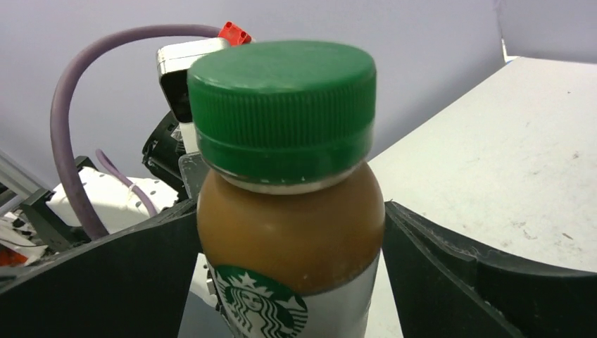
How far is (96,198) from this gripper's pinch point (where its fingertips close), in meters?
0.309

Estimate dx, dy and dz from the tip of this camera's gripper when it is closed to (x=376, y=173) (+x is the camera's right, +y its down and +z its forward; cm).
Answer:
(18.5, -0.7, 54.2)

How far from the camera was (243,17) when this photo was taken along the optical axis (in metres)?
0.581

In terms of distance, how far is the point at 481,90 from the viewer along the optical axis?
71.3 cm

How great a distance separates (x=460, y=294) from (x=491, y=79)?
31.92 inches

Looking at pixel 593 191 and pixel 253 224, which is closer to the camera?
pixel 253 224

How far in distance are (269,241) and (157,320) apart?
1.86 inches

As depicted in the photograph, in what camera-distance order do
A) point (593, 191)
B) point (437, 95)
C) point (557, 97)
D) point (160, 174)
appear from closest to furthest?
point (160, 174) < point (593, 191) < point (557, 97) < point (437, 95)

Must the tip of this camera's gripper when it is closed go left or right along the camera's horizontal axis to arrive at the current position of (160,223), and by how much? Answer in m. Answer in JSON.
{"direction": "left", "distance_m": 0.044}

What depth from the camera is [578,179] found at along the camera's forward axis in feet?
1.458

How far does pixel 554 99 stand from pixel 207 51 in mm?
687

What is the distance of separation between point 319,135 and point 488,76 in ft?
2.952

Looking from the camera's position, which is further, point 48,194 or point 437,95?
point 437,95

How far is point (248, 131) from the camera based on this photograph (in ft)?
0.251

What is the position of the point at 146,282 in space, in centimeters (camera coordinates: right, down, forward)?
(-4.6, 3.5, 9.2)

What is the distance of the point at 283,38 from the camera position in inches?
24.24

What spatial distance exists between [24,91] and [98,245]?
24.51 inches

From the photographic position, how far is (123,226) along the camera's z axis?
360mm

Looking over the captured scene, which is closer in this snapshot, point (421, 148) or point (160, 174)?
point (160, 174)

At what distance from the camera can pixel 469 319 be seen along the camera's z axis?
7.3 cm

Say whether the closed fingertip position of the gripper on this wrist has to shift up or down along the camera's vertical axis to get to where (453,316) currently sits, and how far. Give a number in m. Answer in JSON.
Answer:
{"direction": "down", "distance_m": 0.021}

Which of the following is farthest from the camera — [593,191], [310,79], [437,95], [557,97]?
[437,95]

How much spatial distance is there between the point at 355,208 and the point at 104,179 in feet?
1.236

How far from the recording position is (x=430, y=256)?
0.305ft

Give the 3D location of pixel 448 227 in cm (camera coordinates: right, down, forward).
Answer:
(24.9, 9.7, 49.7)

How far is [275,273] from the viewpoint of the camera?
9.5 centimetres

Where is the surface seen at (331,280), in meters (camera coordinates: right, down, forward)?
(0.011, 0.036, 0.098)
